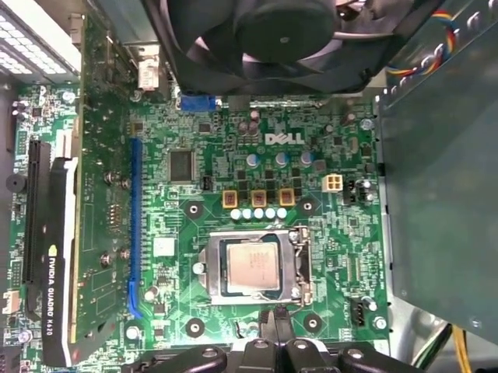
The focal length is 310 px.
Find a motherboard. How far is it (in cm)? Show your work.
Pixel: (219, 214)
Edges: (13, 195), (378, 192)
Span in the image = sqrt((378 - 13)^2 + (195 - 192)^2) = 365 px
Actual span ≈ 24.0 cm
Distance from the camera = focal length * actual span / span in the image = 310 * 24.0 / 365 = 20.4 cm
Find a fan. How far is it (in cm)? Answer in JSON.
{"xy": [229, 47], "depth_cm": 13.4}
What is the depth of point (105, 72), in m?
0.157
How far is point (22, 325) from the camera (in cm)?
18.9
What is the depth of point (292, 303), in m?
0.195
